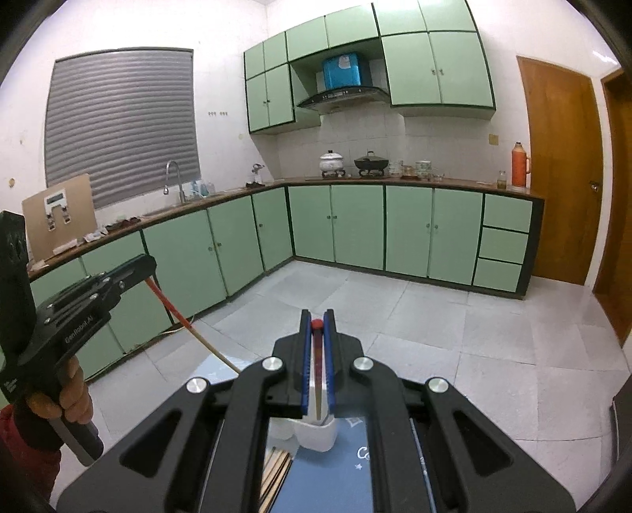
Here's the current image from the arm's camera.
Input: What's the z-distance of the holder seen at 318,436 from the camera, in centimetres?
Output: ~29.5 centimetres.
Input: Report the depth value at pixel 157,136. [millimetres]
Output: ~1528 millimetres.
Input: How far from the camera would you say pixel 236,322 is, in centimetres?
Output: ~154.8 centimetres.
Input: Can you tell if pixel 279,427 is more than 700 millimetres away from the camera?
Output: No.
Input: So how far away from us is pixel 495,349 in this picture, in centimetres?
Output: ~102.1 centimetres.
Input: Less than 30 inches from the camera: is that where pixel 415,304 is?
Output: No.
